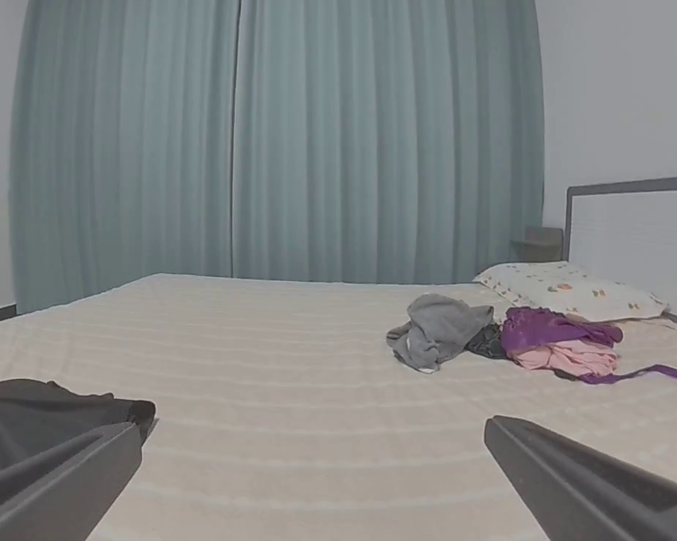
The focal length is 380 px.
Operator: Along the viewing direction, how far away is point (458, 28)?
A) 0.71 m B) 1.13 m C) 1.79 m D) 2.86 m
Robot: C
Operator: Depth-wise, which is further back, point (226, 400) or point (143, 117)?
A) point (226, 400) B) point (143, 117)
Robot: B
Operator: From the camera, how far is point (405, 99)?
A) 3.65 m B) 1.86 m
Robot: B
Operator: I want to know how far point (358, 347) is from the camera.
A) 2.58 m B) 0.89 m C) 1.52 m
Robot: B
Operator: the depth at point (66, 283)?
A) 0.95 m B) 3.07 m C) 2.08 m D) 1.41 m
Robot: C
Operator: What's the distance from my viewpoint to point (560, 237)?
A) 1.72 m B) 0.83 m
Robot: A
